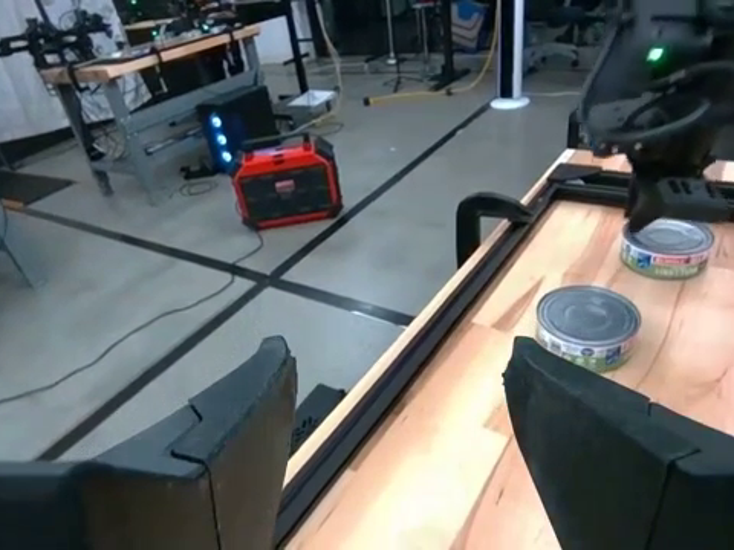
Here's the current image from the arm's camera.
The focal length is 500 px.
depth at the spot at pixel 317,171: 2495 millimetres
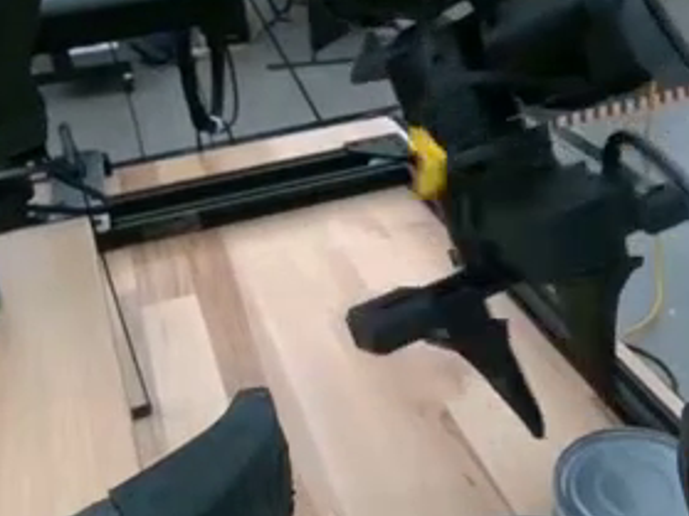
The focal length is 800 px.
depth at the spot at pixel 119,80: 3563 millimetres
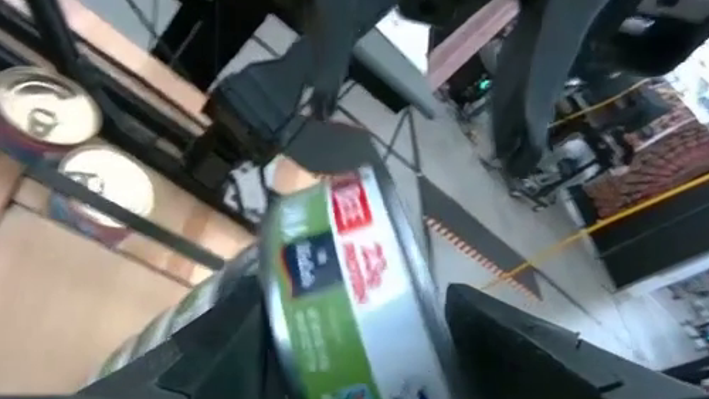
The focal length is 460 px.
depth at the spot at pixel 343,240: 96 millimetres
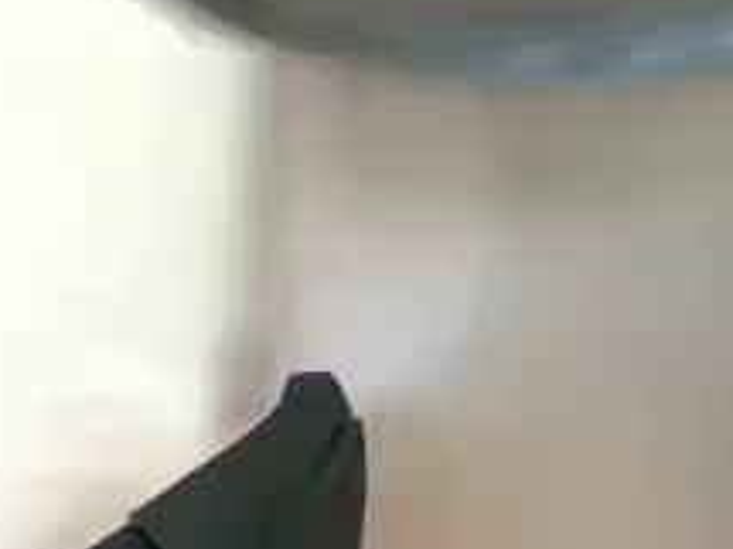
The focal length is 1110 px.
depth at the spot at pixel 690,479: 133 millimetres
